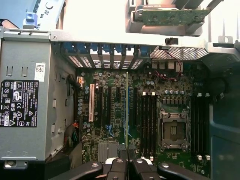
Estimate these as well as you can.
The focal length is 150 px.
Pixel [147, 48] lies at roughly 9.6 inches from the camera.
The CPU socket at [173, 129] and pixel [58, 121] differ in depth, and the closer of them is pixel [58, 121].
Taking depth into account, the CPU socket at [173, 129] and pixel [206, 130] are 3.3 inches apart.
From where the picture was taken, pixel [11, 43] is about 8.0 inches away.
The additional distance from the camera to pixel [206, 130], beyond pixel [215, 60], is 2.8 inches.
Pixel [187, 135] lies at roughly 14.0 inches from the camera.
